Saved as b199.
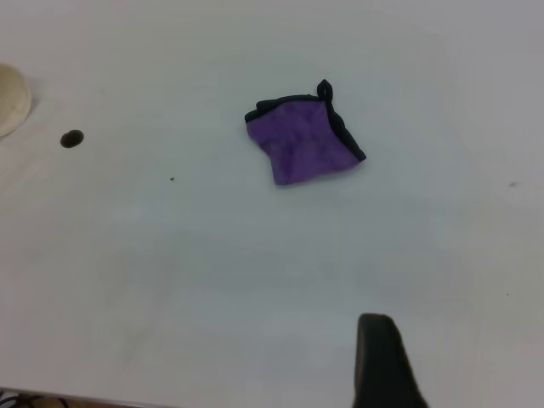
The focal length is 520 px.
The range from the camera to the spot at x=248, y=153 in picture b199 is 602 mm.
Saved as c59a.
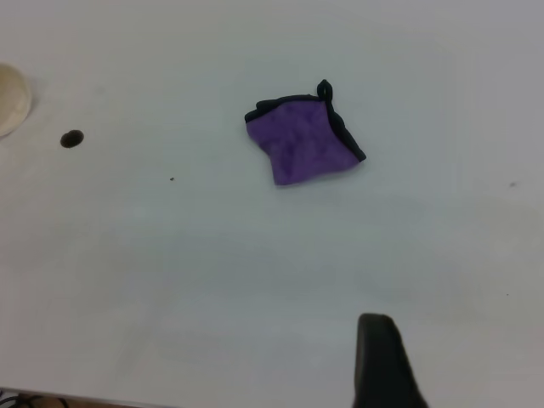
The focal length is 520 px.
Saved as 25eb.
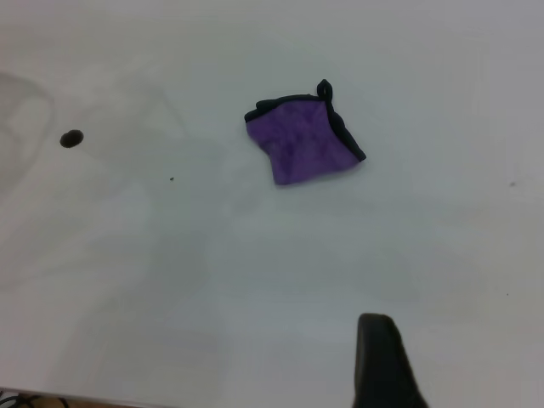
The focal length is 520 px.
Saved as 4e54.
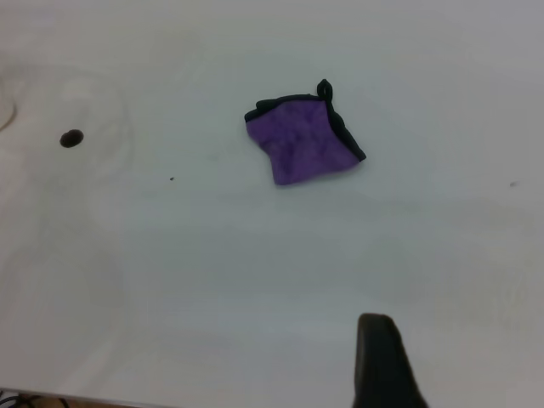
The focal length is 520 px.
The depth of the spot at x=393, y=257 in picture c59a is 516 mm.
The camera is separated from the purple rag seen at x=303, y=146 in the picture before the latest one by 591 mm.
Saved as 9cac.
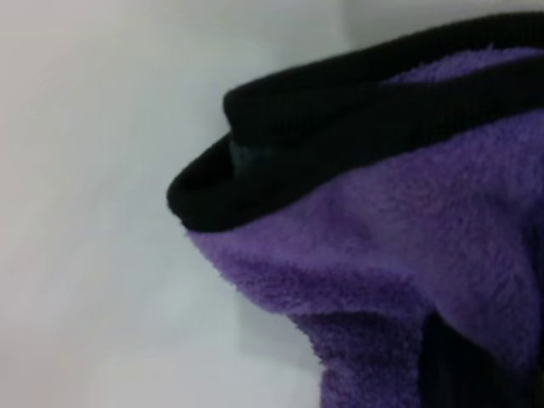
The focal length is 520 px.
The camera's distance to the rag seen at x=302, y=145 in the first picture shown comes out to 593 mm.
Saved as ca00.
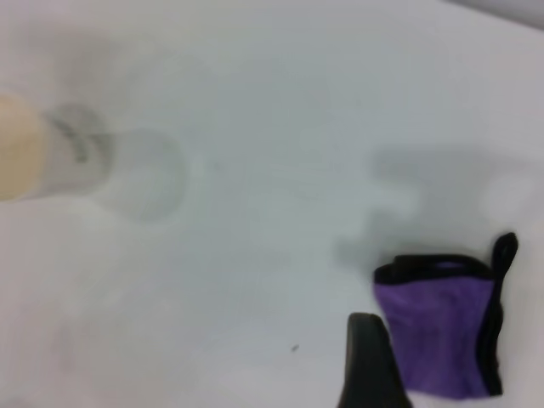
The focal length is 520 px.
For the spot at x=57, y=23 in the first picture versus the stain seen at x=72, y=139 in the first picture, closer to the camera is the stain seen at x=72, y=139 in the first picture.
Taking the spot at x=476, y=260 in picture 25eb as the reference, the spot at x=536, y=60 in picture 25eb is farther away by 138 mm.
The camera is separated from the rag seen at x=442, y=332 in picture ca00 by 446 mm.
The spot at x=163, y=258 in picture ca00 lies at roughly 501 mm from the camera.
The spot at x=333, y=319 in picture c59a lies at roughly 486 mm from the camera.
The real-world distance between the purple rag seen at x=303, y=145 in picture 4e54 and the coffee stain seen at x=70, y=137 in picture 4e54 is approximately 286 mm.
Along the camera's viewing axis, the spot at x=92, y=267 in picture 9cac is 145 mm out.
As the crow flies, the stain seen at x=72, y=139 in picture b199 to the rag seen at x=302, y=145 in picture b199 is 281 mm.
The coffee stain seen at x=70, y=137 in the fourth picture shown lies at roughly 638 mm from the camera.
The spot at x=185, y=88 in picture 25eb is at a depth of 669 mm.
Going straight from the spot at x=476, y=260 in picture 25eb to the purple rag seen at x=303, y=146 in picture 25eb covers 220 mm.
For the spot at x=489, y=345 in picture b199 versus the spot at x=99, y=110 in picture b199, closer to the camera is the spot at x=489, y=345 in picture b199.
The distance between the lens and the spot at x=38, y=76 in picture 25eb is 702 mm.
